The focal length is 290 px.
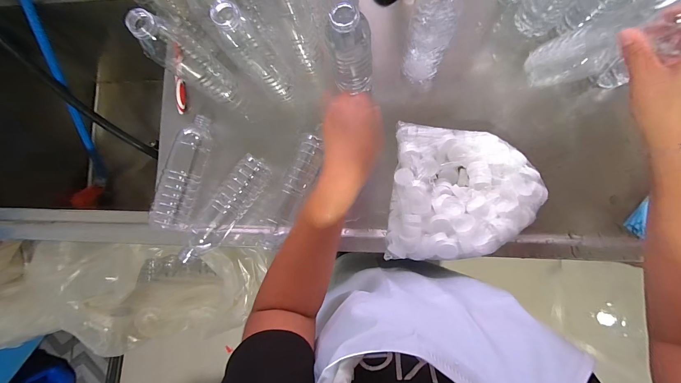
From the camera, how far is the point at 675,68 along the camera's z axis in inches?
10.69

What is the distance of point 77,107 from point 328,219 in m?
0.85

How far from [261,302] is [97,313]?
0.74 metres

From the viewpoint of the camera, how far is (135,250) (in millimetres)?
764

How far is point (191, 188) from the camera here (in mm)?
541

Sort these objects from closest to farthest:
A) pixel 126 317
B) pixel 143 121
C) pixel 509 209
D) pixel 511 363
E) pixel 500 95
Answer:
pixel 511 363 < pixel 509 209 < pixel 500 95 < pixel 126 317 < pixel 143 121

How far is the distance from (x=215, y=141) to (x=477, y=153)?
17.64 inches

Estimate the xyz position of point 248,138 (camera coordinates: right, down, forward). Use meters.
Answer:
(-0.181, -0.104, 0.579)

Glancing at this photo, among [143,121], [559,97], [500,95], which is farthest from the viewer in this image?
[143,121]

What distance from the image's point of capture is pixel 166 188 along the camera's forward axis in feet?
1.68

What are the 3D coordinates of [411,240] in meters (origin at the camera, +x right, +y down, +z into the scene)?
(0.106, 0.073, 0.441)

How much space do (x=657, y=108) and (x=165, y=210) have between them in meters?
0.65

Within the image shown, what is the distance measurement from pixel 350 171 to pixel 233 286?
0.59 metres

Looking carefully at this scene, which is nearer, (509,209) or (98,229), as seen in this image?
(509,209)

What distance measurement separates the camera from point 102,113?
3.012 feet

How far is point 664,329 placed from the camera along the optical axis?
0.983 ft

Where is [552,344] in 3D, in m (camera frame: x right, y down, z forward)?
(0.183, 0.133, 0.254)

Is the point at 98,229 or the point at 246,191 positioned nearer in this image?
the point at 246,191

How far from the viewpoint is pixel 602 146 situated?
484mm

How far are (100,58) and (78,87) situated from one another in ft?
0.49

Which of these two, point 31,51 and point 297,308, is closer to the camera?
point 297,308

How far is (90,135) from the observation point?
0.89 metres

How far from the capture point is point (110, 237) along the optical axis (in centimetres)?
70.4
